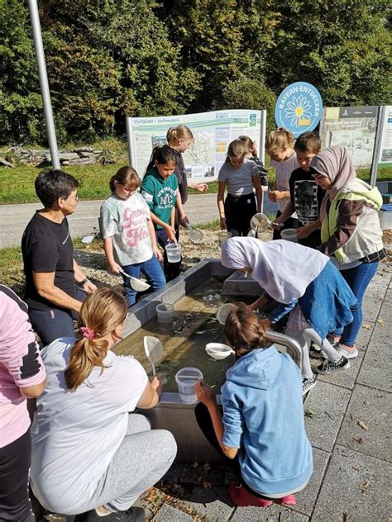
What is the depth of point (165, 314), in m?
3.994
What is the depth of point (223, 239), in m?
5.000
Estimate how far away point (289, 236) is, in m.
4.371
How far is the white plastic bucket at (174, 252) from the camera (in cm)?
480.1
